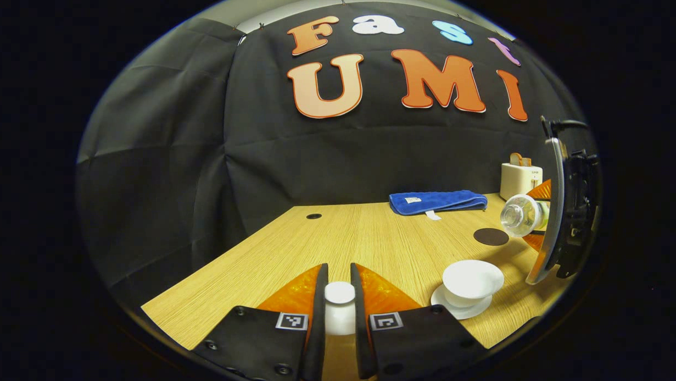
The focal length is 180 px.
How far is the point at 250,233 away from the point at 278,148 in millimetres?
475

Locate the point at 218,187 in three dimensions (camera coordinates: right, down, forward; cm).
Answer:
(-48.1, -1.3, 59.3)

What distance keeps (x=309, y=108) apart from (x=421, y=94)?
0.446m

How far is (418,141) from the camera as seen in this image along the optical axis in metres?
0.592

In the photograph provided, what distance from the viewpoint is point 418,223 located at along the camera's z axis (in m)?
0.470

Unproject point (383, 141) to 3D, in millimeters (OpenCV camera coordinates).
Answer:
(172, -211, 622)

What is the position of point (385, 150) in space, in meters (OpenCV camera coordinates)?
(0.179, -0.170, 0.633)

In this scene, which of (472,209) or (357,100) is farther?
(357,100)

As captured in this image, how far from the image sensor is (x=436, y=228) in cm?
41.2

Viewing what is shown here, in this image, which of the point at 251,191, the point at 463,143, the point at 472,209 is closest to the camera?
the point at 472,209

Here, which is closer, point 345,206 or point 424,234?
point 424,234

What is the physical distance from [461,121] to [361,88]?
418mm

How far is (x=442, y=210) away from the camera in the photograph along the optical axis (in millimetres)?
527

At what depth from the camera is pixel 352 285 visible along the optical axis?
0.103m

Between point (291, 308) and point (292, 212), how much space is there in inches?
25.14

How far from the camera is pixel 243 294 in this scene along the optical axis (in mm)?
207

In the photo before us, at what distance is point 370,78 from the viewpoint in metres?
0.543

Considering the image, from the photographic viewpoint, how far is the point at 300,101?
62.4 centimetres

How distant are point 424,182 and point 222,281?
0.726m

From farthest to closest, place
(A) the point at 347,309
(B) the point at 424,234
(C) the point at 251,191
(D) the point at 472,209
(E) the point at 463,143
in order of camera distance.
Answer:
(C) the point at 251,191 > (E) the point at 463,143 > (D) the point at 472,209 > (B) the point at 424,234 > (A) the point at 347,309

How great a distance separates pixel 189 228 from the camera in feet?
1.438

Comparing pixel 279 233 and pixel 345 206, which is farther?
pixel 345 206

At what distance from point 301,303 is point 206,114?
0.767m
